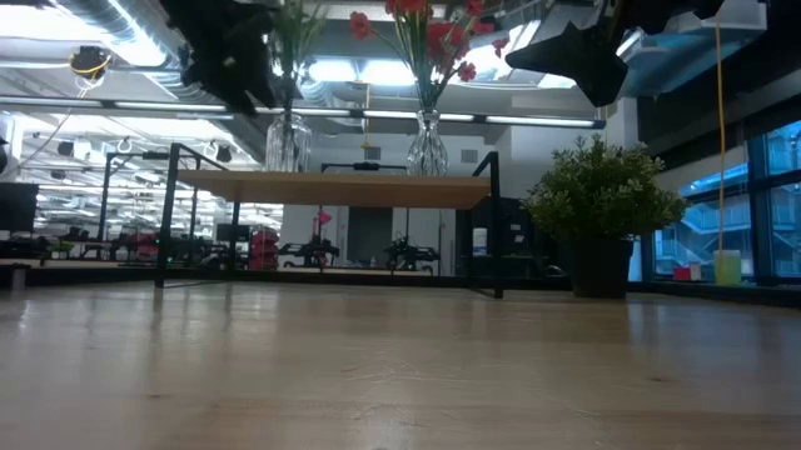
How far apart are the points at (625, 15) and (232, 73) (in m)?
0.417
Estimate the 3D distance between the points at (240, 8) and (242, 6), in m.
0.003
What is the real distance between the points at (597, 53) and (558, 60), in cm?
3.7
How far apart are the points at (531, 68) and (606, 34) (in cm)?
6.4
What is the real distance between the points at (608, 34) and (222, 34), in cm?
39.6
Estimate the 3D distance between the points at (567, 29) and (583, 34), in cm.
1.4
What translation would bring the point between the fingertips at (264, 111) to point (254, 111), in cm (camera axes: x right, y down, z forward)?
-1.9, -0.4, 1.5
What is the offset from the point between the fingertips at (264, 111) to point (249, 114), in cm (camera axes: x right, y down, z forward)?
-2.4, 0.1, 0.9
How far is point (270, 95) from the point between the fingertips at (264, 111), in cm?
3.4
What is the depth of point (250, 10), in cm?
52.4
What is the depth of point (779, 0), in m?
0.302
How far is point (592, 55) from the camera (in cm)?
31.3
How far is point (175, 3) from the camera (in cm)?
46.8
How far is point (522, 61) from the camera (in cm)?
30.7
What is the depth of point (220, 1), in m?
0.497
